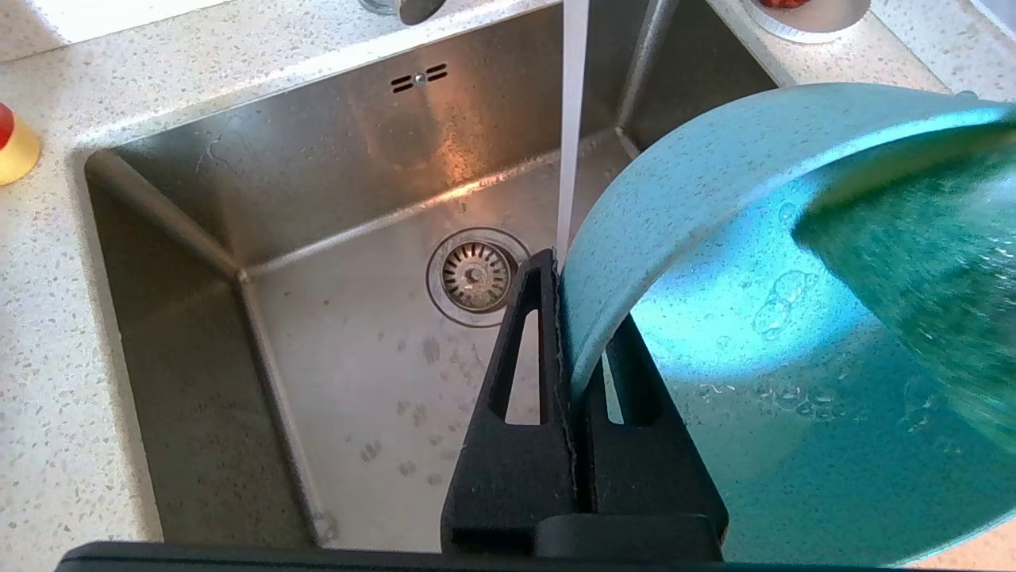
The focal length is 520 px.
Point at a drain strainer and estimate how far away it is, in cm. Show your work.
Pixel: (478, 257)
Edge pixels: (453, 319), (491, 229)
Size in pixels = √((491 - 453)² + (319 - 229)²) = 98 px
Actual size ≈ 11.5 cm
Depth = focal length · actual size / size in pixels = 520 · 11.5 / 98 = 61.0 cm
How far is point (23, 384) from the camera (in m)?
0.30
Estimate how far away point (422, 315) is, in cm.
56.5
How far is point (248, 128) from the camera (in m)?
0.42
